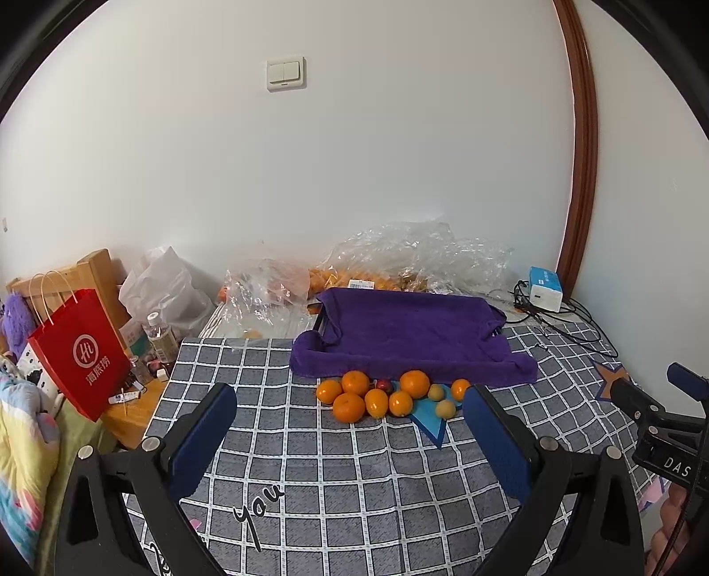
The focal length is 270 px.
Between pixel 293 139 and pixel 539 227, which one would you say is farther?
pixel 539 227

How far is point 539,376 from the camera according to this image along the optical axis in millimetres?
373

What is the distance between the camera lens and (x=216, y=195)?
0.582m

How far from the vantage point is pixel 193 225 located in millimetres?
617

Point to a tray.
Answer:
(321, 325)

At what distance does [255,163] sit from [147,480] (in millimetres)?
653

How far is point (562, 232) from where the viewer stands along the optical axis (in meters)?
0.609

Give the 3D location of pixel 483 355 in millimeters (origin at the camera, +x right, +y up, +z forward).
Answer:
(228, -81, 425)

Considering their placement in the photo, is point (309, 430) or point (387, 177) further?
point (387, 177)

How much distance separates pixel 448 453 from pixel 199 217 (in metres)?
0.732

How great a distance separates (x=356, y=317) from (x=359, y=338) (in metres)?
0.065

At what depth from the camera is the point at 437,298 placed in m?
0.535

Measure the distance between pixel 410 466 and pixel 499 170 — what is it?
66.4 centimetres

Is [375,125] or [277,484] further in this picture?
[375,125]

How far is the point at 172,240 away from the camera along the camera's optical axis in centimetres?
63.4

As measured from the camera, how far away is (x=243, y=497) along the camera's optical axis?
0.229m

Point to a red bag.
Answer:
(79, 354)

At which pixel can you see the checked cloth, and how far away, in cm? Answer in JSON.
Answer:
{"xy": [354, 487], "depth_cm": 24.8}

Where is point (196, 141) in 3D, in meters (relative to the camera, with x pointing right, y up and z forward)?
(-0.378, 0.410, 0.504)

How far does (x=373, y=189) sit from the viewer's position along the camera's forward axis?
58.5 cm

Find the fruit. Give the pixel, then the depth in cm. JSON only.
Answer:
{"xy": [381, 396], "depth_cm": 33.7}
